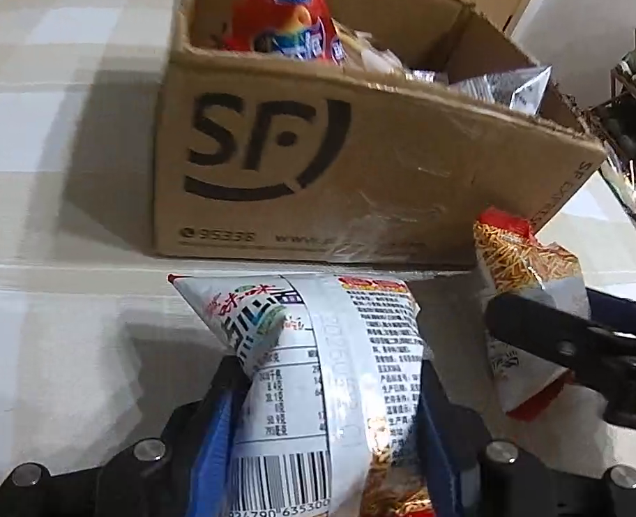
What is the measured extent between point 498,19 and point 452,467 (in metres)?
2.69

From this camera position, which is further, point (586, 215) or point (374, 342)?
point (586, 215)

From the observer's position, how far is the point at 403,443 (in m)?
0.09

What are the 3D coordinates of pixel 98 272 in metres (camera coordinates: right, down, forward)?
(-0.098, 0.006, 0.173)

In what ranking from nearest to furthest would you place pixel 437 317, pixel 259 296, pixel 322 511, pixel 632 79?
pixel 322 511 < pixel 259 296 < pixel 437 317 < pixel 632 79

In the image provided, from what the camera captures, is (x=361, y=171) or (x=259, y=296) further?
(x=361, y=171)

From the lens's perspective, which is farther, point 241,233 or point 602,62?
point 602,62

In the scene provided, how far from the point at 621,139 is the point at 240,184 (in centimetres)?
200.0

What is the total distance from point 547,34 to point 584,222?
243.5 cm

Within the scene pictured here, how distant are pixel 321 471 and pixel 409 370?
33 millimetres

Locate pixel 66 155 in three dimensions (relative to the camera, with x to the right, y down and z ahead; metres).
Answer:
(-0.141, -0.057, 0.204)

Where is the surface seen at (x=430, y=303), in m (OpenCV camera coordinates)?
(0.059, 0.024, 0.219)

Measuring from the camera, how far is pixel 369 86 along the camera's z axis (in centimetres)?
12.9

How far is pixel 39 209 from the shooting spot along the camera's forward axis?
180 millimetres

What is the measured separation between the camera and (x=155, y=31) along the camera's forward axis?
0.30m

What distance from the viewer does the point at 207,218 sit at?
17.0 centimetres

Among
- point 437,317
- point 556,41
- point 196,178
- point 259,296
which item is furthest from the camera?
point 556,41

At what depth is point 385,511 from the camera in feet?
0.29

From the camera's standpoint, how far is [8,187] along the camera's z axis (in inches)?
7.09

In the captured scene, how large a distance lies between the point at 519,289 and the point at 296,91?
0.12m

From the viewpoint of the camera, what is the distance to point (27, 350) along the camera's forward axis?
0.465 feet

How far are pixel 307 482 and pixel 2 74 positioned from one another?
31.7 cm

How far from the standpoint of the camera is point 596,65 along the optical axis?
1747 millimetres
